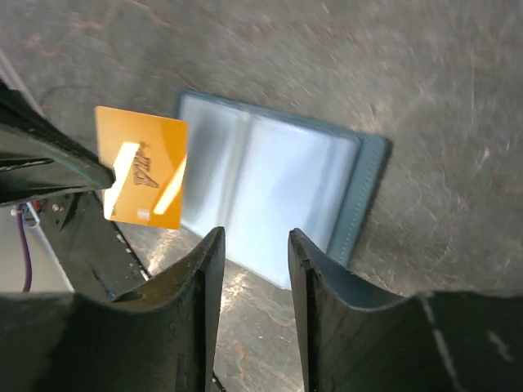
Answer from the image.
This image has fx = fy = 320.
Tell me the distance from the viewpoint to the orange credit card at (x=142, y=180). (Unit: inches) -> around 8.1 in
Given the gripper's current pointing direction, how far ahead of the fingertips is the unfolded card holder at (x=270, y=191), in inches? -> around 1.8 in
Looking at the image, is the orange credit card at (x=142, y=180) situated on the gripper's left or right? -> left
Is the unfolded card holder at (x=270, y=191) on the gripper's line, within 2 in? (Y/N) -> Y
